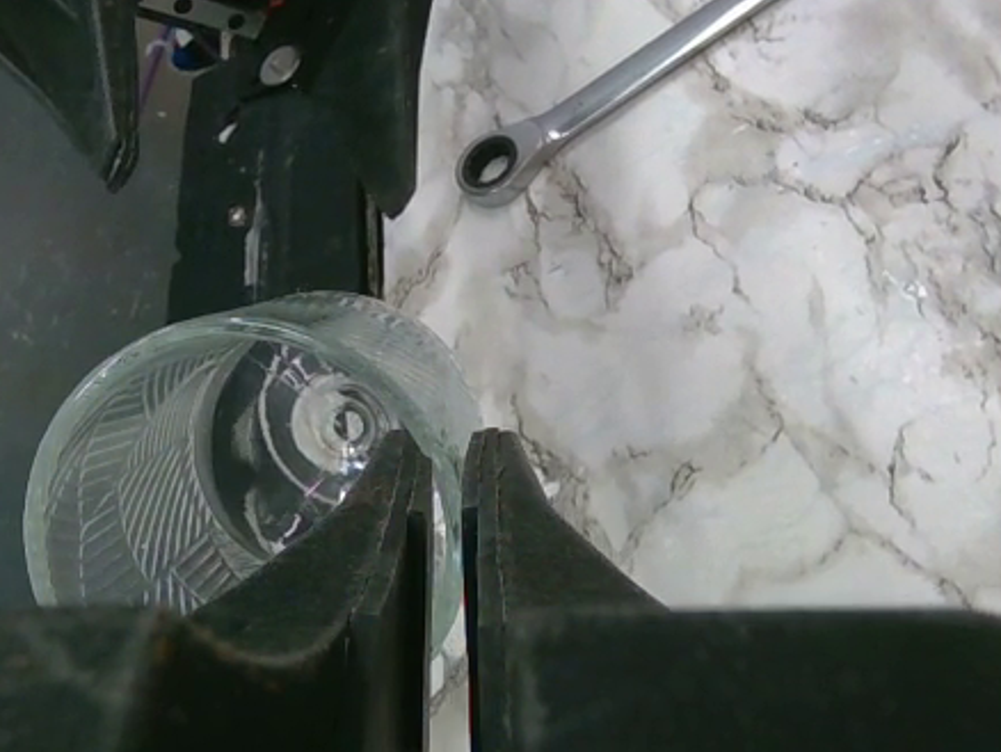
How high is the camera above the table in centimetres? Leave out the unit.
30.2
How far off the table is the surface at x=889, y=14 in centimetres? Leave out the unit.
0.0
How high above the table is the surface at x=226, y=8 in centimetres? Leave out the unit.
15.4
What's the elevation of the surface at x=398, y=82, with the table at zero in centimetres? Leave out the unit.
12.7
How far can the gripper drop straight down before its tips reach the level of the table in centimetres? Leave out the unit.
17.9
